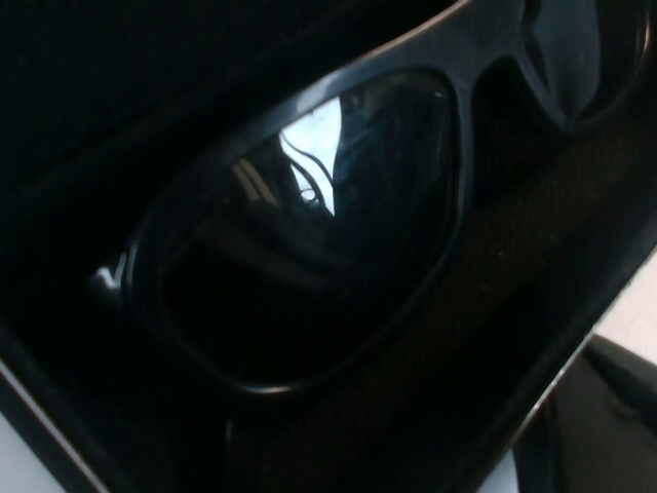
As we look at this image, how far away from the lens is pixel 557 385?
3.65 inches

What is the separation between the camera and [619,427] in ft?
0.273

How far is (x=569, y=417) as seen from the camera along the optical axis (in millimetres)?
85

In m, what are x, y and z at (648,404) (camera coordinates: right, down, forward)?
(0.045, 0.021, 0.088)

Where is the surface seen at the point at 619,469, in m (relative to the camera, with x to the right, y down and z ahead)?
(0.035, 0.026, 0.074)

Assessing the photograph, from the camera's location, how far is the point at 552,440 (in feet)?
0.272

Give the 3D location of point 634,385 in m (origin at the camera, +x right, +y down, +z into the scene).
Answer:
(0.046, 0.019, 0.093)

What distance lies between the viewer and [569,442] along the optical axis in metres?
0.079

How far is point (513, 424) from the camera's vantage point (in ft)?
0.306

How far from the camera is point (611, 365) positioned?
0.099m

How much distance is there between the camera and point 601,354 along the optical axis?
103 mm

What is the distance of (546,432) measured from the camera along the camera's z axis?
0.086m
